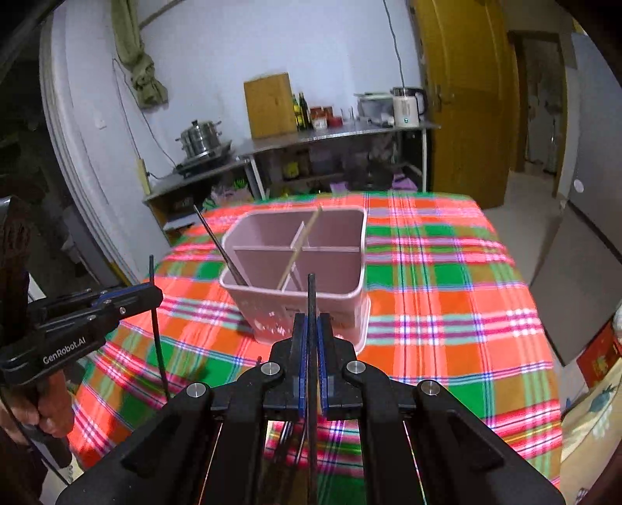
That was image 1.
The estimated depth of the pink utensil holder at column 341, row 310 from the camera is 21.0 cm.
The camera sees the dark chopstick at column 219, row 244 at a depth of 24.7 cm.
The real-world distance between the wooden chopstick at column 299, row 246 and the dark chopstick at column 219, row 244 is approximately 8.8 cm.
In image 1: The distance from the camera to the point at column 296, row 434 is 20.1 cm.
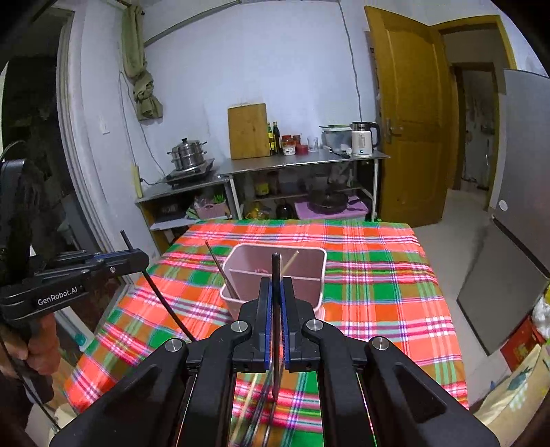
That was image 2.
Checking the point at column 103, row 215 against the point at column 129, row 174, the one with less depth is the point at column 103, row 215.
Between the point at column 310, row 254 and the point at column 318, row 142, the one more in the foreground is the point at column 310, row 254.
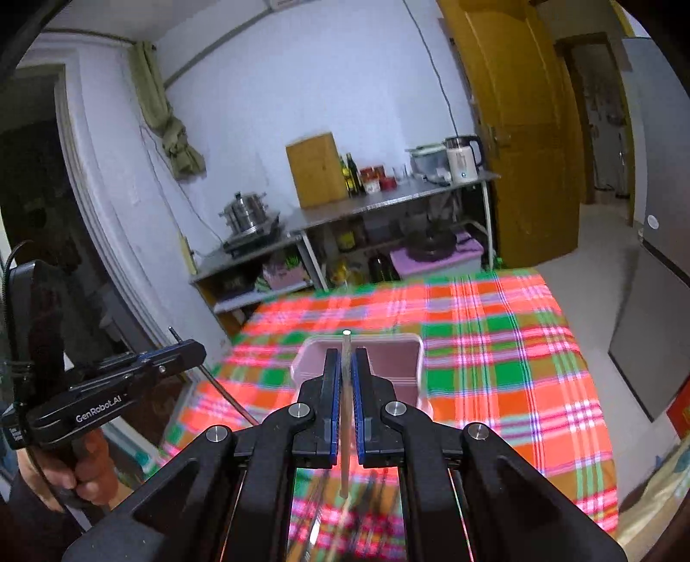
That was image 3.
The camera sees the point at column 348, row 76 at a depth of 125.3 cm.
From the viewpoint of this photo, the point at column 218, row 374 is 54.2 cm away.
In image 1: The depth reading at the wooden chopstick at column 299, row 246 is 23.9 cm.
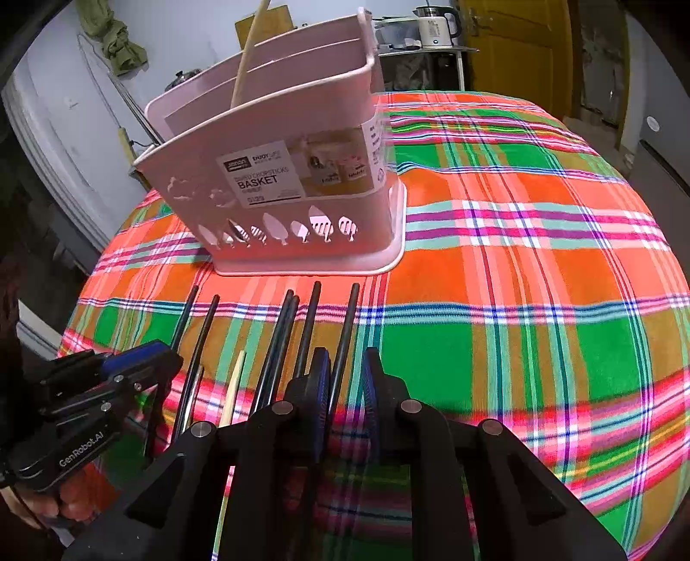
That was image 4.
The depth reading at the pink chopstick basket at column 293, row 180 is 11.3 cm.
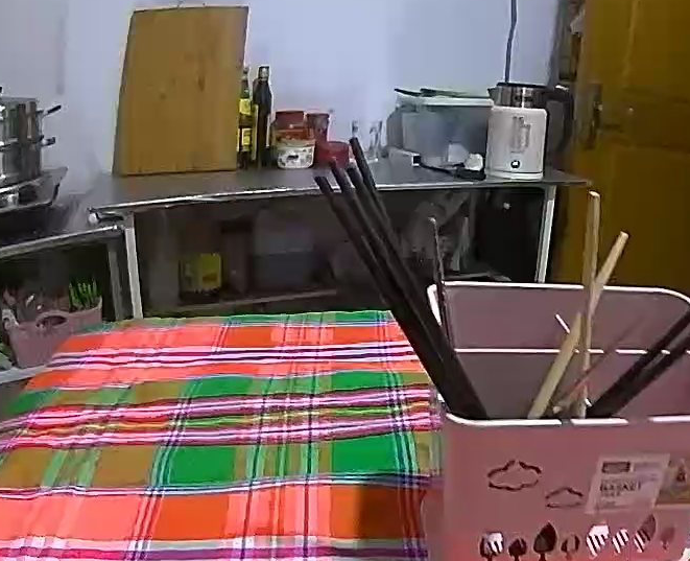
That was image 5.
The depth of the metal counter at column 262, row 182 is 143.2 cm.
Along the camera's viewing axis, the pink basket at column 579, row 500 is 27.6 cm out.
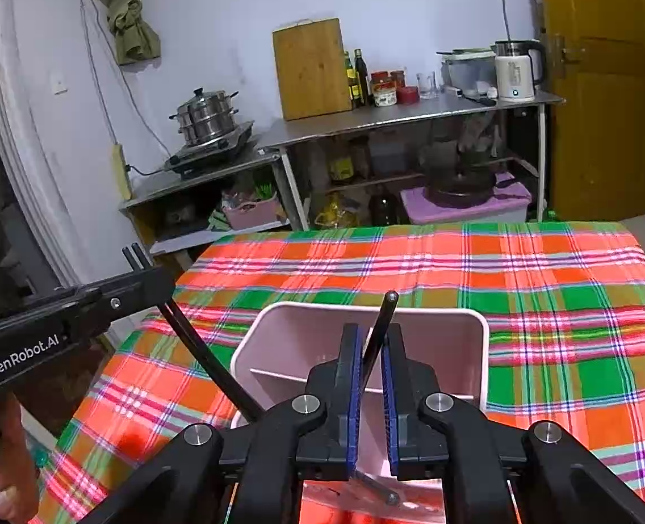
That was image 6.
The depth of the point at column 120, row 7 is 108.8 cm.
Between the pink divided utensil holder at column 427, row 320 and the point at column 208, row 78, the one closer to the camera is the pink divided utensil holder at column 427, row 320.
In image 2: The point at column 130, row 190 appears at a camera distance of 124.5 cm.
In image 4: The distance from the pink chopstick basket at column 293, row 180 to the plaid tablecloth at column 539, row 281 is 14.0 cm.
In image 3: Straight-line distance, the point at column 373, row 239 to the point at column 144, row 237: 136.4 cm.
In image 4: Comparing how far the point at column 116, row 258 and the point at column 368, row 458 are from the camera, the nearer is the point at column 368, row 458.
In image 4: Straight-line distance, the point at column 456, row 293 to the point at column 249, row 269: 13.6 cm.
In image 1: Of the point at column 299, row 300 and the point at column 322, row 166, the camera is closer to the point at column 299, row 300.
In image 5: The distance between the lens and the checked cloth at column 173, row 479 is 39.8 cm.
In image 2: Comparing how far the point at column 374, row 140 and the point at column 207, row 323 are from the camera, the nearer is the point at column 207, row 323.
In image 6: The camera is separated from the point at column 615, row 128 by 110.0 cm.
